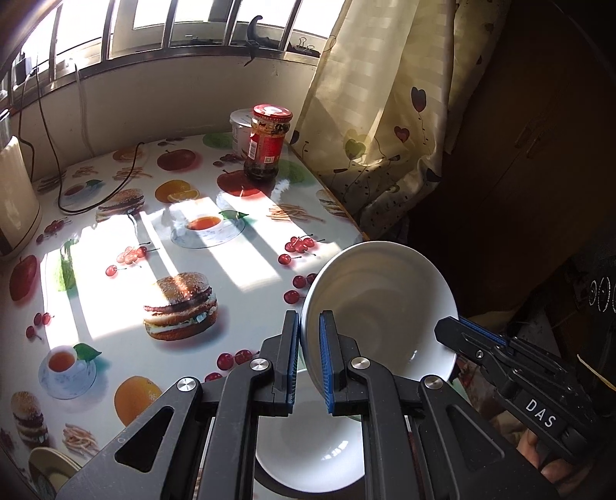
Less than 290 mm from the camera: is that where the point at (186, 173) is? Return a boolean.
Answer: False
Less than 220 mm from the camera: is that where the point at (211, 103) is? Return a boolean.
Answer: False
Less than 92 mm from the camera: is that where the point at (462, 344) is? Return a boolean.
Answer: False
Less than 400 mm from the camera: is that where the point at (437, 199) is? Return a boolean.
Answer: False
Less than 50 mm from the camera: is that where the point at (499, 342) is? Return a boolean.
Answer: False
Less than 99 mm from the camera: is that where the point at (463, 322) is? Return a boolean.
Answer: False
